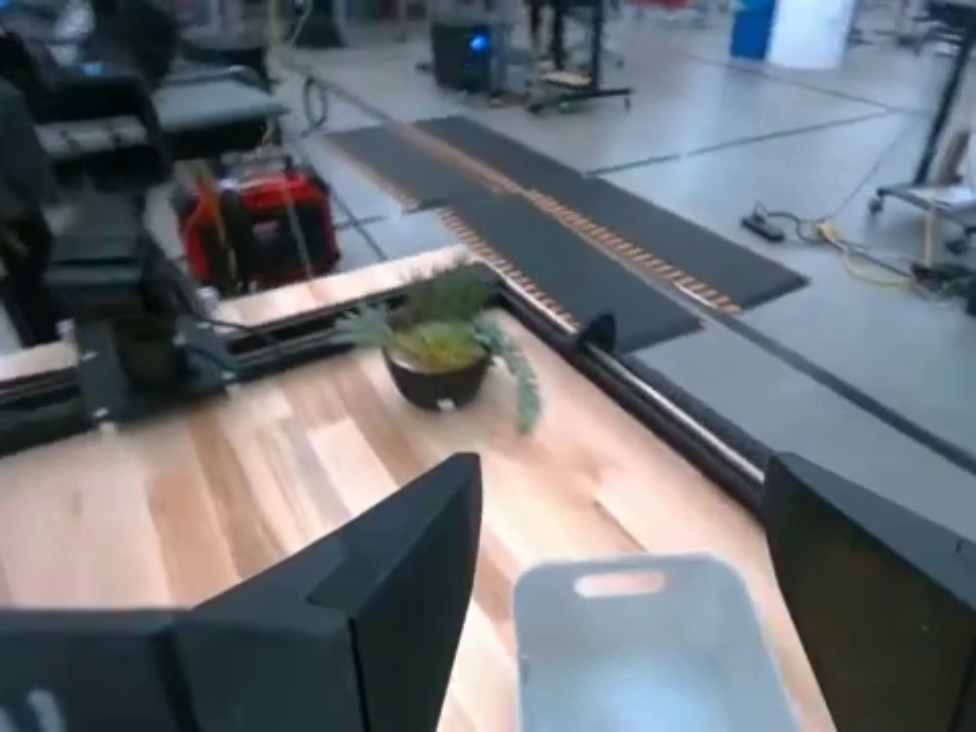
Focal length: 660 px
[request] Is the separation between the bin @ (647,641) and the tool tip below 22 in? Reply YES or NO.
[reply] YES
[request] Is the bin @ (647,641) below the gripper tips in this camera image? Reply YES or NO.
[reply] YES
